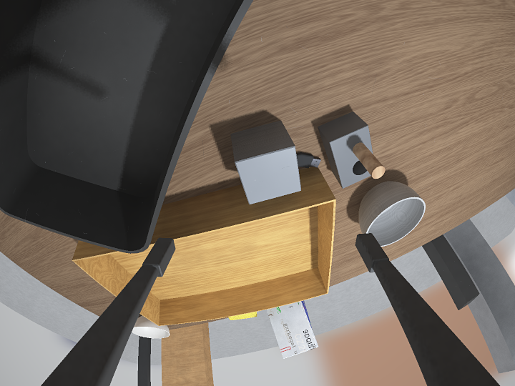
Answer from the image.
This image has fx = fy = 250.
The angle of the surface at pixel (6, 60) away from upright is 0°.
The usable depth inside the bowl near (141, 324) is 3 centimetres.
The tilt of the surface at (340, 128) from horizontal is 90°.
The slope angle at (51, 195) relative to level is 90°.
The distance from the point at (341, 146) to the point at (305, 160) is 5 centimetres.
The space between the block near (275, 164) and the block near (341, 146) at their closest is 4 centimetres.
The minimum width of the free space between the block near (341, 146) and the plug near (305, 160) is 1 centimetre.
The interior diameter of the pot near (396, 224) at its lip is 10 centimetres.
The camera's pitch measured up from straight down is 42°.
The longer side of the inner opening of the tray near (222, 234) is 34 centimetres.
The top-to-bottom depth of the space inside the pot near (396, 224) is 5 centimetres.
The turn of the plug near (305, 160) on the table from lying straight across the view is 15°.
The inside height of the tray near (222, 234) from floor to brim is 6 centimetres.
